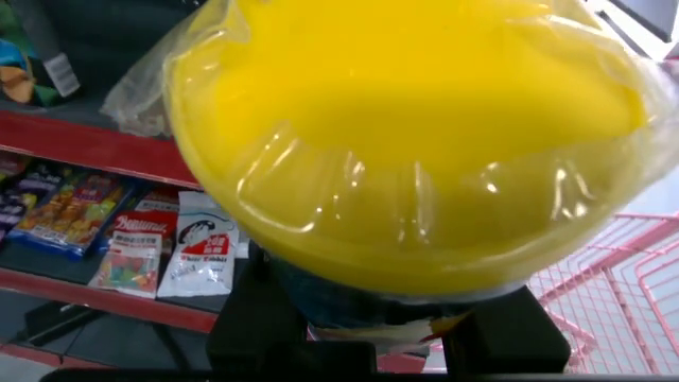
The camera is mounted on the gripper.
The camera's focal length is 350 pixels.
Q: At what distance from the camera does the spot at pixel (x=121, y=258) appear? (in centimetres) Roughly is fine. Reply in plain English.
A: From where the picture was taken, the spot at pixel (x=121, y=258) is about 67 centimeters away.
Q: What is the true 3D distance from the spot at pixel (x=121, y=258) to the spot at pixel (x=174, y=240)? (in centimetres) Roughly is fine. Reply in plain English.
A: Between the spot at pixel (x=121, y=258) and the spot at pixel (x=174, y=240), the distance is 10 centimeters.
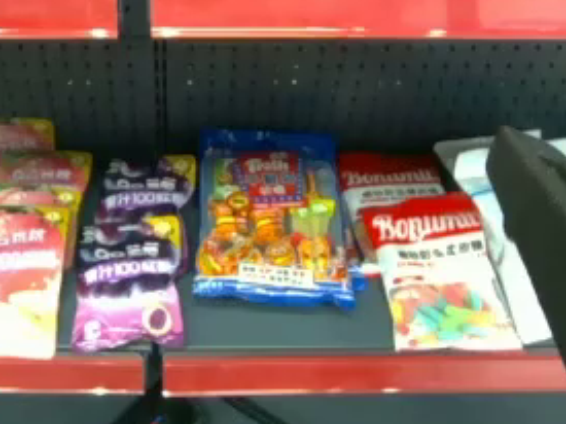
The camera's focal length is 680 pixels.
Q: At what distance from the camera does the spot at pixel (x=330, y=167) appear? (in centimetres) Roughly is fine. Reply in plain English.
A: From where the picture was taken, the spot at pixel (x=330, y=167) is about 79 centimeters away.
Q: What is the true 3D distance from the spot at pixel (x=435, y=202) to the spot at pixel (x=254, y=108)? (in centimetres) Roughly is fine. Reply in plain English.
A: Between the spot at pixel (x=435, y=202) and the spot at pixel (x=254, y=108), the distance is 23 centimeters.
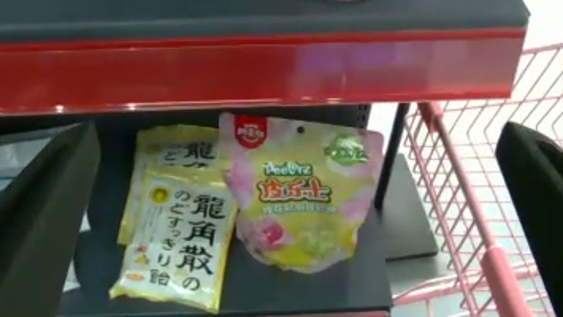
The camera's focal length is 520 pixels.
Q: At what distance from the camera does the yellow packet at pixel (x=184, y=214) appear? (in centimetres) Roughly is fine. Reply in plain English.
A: From where the picture was taken, the yellow packet at pixel (x=184, y=214) is about 66 centimeters away.
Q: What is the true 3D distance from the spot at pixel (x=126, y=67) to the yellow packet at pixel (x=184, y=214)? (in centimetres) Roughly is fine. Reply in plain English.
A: Between the spot at pixel (x=126, y=67) and the yellow packet at pixel (x=184, y=214), the distance is 40 centimeters.
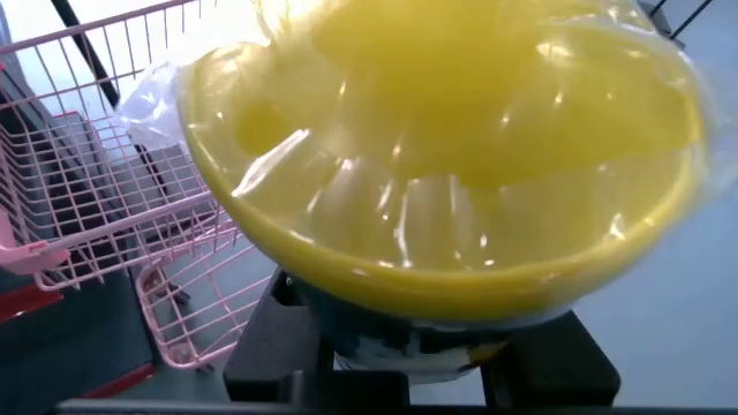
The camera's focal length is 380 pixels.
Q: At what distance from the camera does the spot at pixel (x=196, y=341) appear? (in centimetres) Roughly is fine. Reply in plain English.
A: From where the picture was taken, the spot at pixel (x=196, y=341) is about 93 centimeters away.
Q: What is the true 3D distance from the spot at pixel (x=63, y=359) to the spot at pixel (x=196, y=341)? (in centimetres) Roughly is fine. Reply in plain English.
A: Between the spot at pixel (x=63, y=359) and the spot at pixel (x=196, y=341), the distance is 26 centimeters.
